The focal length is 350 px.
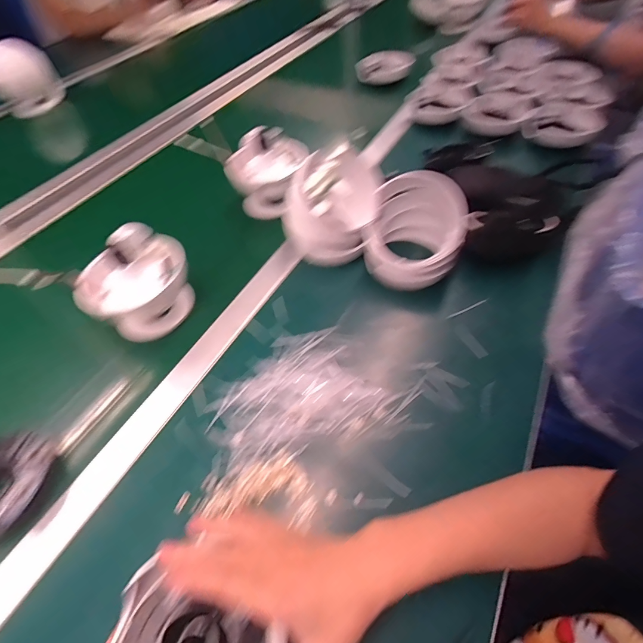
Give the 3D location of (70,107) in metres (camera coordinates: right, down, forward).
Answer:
(-0.718, -0.612, 1.013)

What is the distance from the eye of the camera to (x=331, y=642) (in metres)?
0.214

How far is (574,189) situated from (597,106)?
1.173 feet

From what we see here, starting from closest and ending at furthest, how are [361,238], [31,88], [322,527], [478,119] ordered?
[322,527], [361,238], [478,119], [31,88]

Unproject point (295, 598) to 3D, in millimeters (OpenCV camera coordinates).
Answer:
(-17, 175, 222)

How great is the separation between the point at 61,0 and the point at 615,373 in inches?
82.77

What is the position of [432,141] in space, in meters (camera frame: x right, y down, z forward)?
(0.237, -0.387, 0.760)

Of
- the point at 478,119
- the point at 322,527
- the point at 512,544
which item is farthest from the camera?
the point at 478,119

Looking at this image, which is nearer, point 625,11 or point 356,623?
point 356,623

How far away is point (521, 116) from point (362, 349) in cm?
66.6

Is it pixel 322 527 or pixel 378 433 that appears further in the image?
pixel 378 433

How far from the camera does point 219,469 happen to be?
1.148 ft

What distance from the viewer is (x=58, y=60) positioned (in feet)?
4.961

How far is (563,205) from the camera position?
500 mm

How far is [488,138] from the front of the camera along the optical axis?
69.4 cm

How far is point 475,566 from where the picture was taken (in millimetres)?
258

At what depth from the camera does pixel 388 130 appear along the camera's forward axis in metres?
0.782

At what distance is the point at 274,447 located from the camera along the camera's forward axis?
0.362 metres

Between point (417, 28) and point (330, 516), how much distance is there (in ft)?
4.885

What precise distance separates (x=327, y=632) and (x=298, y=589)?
0.028 m

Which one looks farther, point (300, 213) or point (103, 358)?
point (103, 358)

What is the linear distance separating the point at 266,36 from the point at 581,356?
195.5cm

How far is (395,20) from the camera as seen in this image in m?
1.330
